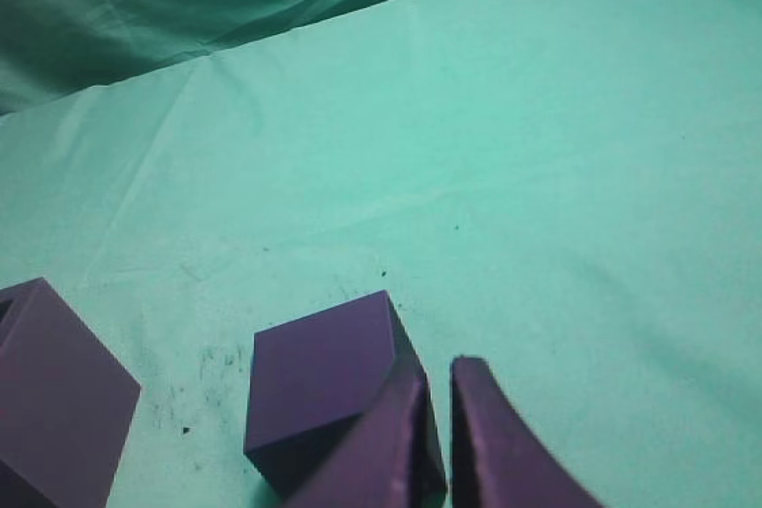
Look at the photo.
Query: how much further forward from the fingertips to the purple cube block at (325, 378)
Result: roughly 0.081 metres
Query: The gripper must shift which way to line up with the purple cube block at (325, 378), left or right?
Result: left
